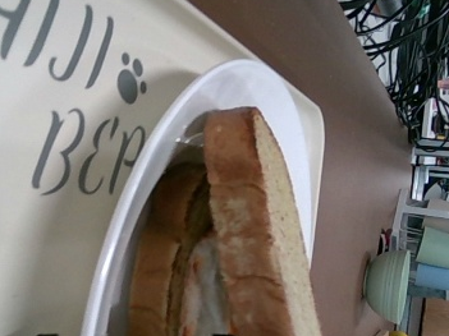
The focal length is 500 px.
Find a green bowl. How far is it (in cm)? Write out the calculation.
Position in the image: (386, 272)
Edge pixels: (382, 315), (389, 251)
Apparent size = √((389 - 382)² + (315 - 251)²) = 64 px
True size ≈ 10.4 cm
Depth = focal length × true size / apparent size = 500 × 10.4 / 64 = 81.2 cm
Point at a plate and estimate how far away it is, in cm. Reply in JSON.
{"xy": [236, 83], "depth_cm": 20.8}
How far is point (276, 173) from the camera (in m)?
0.19
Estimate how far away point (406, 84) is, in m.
0.98
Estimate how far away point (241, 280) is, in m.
0.15
